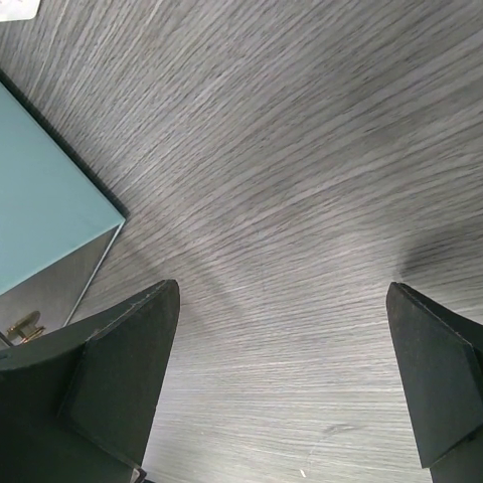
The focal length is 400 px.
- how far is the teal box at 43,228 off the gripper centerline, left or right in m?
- The arm's lateral step to align the jaws with the teal box at 43,228 is 0.120 metres to the left.
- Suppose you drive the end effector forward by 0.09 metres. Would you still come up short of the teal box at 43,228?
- no
